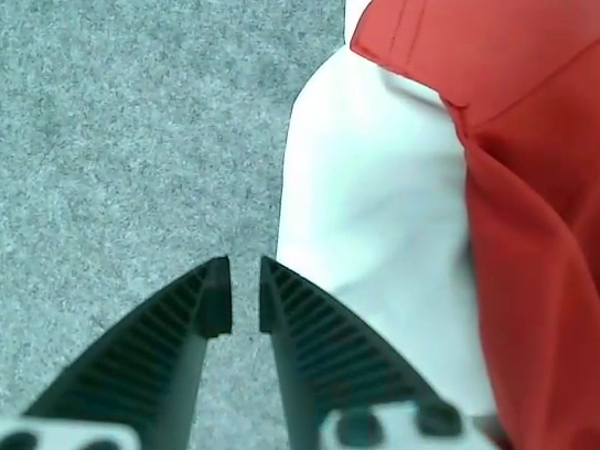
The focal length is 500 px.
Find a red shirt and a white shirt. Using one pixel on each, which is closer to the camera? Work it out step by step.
Red shirt: at (526, 87), depth ≈ 14.2 cm
White shirt: at (372, 229), depth ≈ 16.4 cm
Comparison: 14.2 < 16.4
Answer: red shirt
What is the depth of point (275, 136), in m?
0.220
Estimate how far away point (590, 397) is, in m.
0.126
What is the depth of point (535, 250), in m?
0.132
